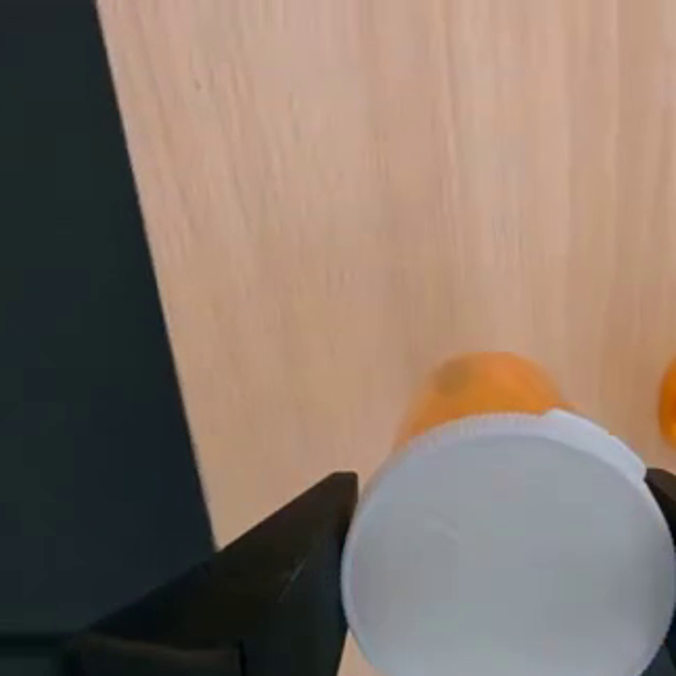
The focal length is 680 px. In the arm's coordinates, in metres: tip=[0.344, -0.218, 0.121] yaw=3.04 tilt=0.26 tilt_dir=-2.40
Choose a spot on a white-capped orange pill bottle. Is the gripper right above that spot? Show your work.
White-capped orange pill bottle: at (503, 549)
Spot straight below the gripper: (493, 495)
Gap right in the picture ≈ -0.005 m
Gap up in the picture ≈ 0.000 m
Picture right, in the arm's axes = (cos(yaw), sin(yaw)) = (cos(3.04), sin(3.04)) = (-0.995, 0.101)
Picture up, in the arm's axes = (-sin(yaw), cos(yaw)) = (-0.101, -0.995)
Move = gap right × picture right + gap up × picture up = -0.005 × (-0.995, 0.101) + 0.000 × (-0.101, -0.995) = (0.005, -0.001) m
Target = tip + move = (0.344, -0.218) + (0.005, -0.001) = (0.349, -0.219) m
Distance to move = √(0.005² + (-0.001)²) = 0.005 m
Lined up (within 0.02 m)? 0.005 < 0.02, so yes
